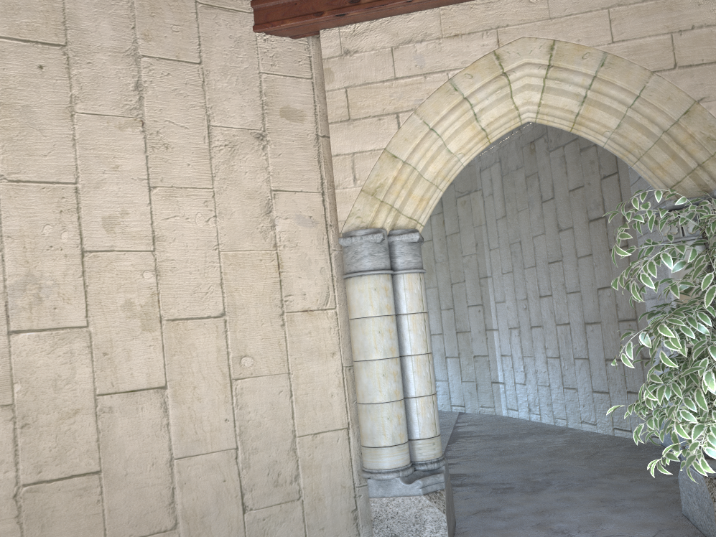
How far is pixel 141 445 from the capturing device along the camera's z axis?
300 centimetres

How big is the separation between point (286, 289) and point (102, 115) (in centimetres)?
126

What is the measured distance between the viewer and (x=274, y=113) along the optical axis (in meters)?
3.61

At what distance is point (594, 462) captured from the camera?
5010 millimetres

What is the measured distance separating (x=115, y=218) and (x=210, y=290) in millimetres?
573

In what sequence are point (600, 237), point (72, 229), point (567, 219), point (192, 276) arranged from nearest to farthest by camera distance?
point (72, 229) → point (192, 276) → point (600, 237) → point (567, 219)

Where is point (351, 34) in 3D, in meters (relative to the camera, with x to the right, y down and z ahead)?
(-0.04, -1.31, 3.64)

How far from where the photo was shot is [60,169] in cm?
301

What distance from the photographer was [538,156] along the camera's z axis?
276 inches

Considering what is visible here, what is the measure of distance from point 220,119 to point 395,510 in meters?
2.28

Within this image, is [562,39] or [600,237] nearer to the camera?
[562,39]

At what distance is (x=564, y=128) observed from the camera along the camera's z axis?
3.58 metres

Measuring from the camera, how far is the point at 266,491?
3273 millimetres

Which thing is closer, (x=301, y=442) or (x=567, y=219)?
(x=301, y=442)

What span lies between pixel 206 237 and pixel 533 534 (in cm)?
241

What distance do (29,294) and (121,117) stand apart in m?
0.97

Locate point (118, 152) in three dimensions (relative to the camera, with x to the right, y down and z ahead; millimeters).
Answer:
(-1174, -566, 3149)

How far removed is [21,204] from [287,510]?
6.53 ft

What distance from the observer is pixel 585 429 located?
6.44 meters

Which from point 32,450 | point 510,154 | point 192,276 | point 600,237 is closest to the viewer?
point 32,450

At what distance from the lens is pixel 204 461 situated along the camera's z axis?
10.3 ft

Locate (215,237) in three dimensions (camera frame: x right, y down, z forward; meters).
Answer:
(-0.75, -0.16, 3.33)
